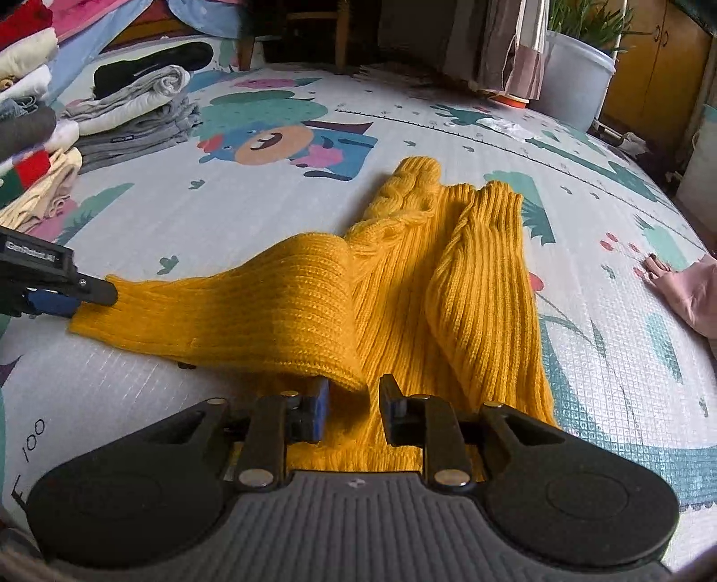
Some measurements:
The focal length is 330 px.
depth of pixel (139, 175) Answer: ~374 mm
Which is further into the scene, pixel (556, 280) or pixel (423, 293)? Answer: pixel (556, 280)
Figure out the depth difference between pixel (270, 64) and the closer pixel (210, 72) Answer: ~218 mm
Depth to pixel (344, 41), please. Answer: ~844 mm
